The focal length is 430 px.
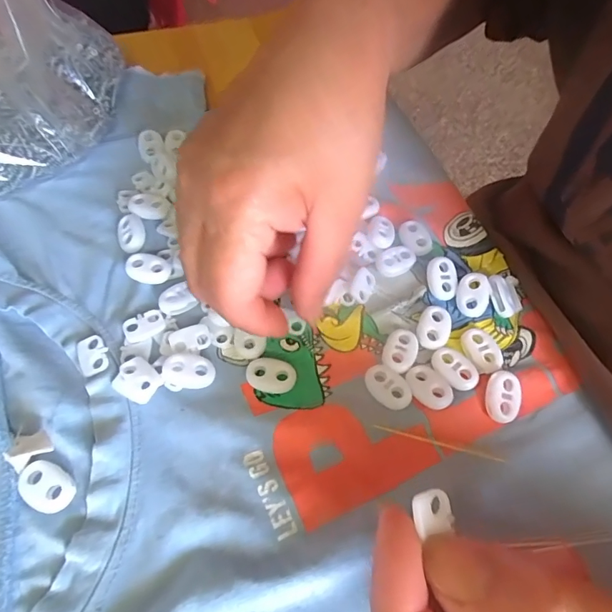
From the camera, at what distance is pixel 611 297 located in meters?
0.17

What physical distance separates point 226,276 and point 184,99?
0.19 m

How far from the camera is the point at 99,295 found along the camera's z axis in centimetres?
21.1

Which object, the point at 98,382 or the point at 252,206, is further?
the point at 98,382

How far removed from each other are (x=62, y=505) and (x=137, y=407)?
0.04 meters

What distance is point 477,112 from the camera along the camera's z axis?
115.4cm

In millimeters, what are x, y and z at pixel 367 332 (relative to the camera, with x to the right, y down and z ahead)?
(30, 13, 207)

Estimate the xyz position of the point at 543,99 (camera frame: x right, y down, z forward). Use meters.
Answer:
(0.663, -0.579, 1.190)

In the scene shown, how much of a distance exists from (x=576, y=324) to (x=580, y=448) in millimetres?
55

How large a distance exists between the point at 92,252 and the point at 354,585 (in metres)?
0.20

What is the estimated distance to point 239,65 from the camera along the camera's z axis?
0.37m

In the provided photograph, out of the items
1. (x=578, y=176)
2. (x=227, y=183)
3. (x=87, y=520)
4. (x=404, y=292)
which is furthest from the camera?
(x=404, y=292)

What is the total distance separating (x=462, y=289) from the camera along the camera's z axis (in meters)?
0.21

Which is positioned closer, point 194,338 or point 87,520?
point 87,520

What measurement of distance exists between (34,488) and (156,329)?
0.08 m

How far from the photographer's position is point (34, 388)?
0.18 meters

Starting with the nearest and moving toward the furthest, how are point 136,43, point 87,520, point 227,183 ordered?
point 227,183 < point 87,520 < point 136,43

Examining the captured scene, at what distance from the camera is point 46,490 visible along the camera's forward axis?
6.39 inches

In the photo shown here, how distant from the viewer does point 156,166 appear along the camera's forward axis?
248mm

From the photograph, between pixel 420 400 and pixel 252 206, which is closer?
pixel 252 206

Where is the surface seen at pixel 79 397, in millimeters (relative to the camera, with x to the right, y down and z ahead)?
(-98, 40, 183)

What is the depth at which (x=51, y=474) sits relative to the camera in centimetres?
16.6

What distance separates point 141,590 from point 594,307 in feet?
0.69
